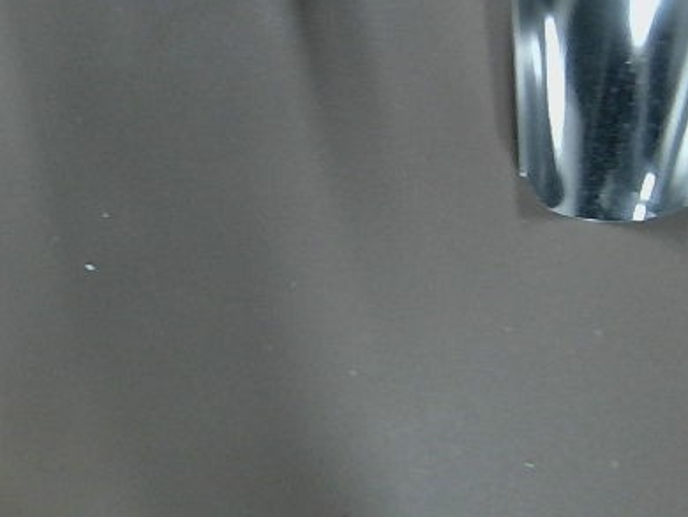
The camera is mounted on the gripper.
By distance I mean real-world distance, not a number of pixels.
For the log: distance between the spot at (339,408) and the spot at (447,60)? -> ~153 millimeters.
Would you say the spot at (683,2) lies more than 100 millimeters from where the camera is? -> Yes.
How far into the scene is the spot at (447,60), counting from the camera? -> ~341 millimeters.
distance camera the spot at (380,394) -> ~349 millimeters.
How much distance lies between the spot at (380,394) and the spot at (607,394), point to point? -> ~93 millimeters.
What's the depth to the spot at (339,408)? -> ~349 millimeters.
Estimate depth: the spot at (427,431). -> ~349 millimeters.
I'd like the distance from the camera to the spot at (533,246). -> ~345 millimeters.
